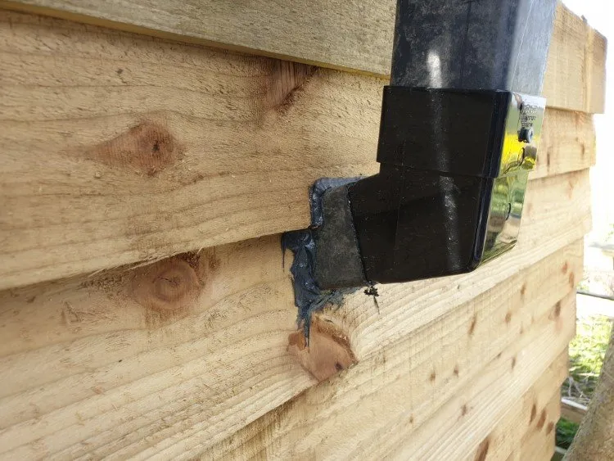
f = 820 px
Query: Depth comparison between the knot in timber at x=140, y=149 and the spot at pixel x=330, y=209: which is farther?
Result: The spot at pixel x=330, y=209.
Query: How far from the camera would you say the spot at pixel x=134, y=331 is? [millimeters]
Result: Approx. 449mm.
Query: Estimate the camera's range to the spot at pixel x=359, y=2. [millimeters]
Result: Approx. 513mm.
